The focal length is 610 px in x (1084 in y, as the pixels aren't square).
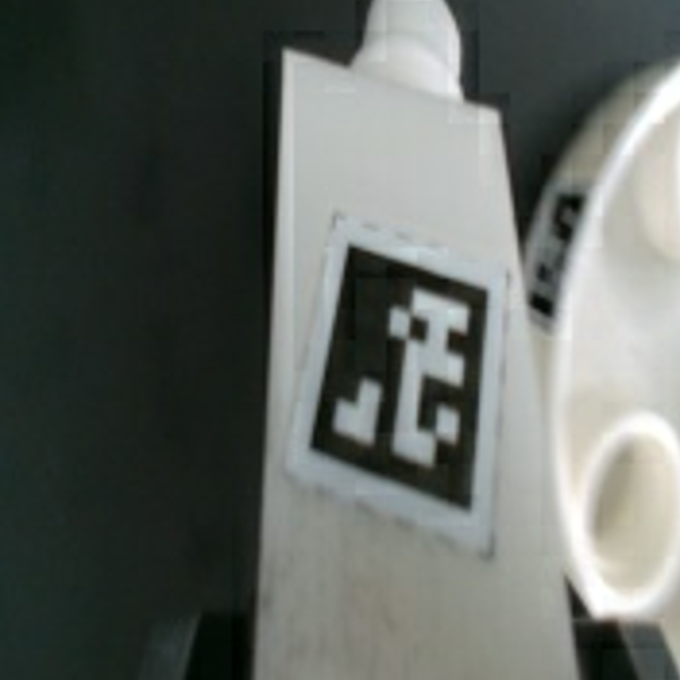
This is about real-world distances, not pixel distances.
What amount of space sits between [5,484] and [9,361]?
0.021 m

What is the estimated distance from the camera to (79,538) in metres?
0.183

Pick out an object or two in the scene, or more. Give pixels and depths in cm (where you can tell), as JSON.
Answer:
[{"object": "socket", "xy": [639, 488], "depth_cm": 17.7}, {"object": "peg", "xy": [415, 32]}]

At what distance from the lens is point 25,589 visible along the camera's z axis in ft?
0.603

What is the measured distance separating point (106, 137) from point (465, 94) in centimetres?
10.2

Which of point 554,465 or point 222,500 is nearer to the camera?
point 554,465

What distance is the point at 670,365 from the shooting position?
0.181 m

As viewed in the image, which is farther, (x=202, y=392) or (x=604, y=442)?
(x=202, y=392)

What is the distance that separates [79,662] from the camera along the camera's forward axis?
18.7cm

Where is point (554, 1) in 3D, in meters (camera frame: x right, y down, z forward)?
(0.063, -0.055, 0.176)

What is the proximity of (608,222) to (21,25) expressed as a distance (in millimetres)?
168

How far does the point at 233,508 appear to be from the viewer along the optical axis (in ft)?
0.607

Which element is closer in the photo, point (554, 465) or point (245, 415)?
point (554, 465)

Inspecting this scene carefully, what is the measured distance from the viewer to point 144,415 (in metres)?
0.181

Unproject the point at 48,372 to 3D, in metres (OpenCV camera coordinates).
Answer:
(-0.083, 0.005, 0.178)

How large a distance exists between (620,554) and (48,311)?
16.8cm

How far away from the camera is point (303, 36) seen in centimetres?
17.3

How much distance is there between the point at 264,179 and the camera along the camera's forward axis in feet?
0.579
